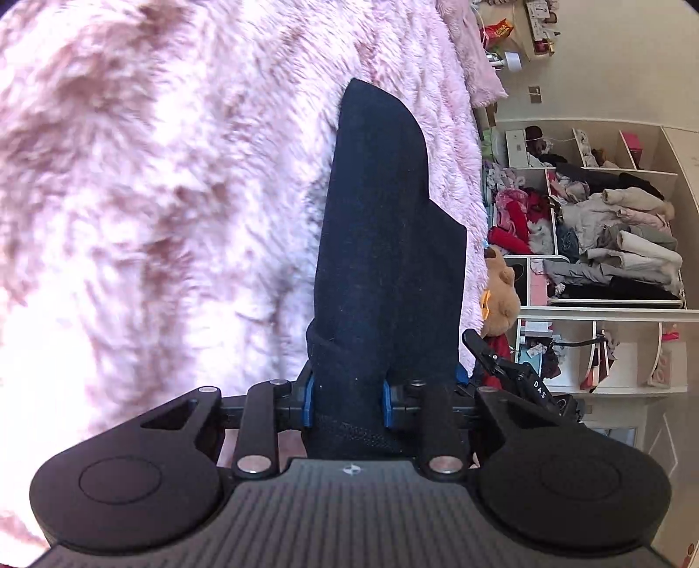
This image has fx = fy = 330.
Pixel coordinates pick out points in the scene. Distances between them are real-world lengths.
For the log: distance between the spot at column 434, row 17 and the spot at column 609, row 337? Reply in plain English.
The spot at column 609, row 337 lies at a distance from the spot at column 434, row 17 of about 2007mm.
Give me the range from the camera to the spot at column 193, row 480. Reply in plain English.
From where the picture was taken, the spot at column 193, row 480 is about 51mm away.
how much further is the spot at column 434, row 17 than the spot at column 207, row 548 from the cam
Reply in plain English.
Behind the spot at column 207, row 548, at a greater camera distance, sits the spot at column 434, row 17, by 431mm.
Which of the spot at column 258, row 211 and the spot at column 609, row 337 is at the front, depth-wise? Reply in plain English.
Of the spot at column 609, row 337 and the spot at column 258, row 211, the one nearer the lens is the spot at column 258, row 211.
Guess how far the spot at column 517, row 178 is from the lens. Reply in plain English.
The spot at column 517, row 178 appears at a camera distance of 2140mm.
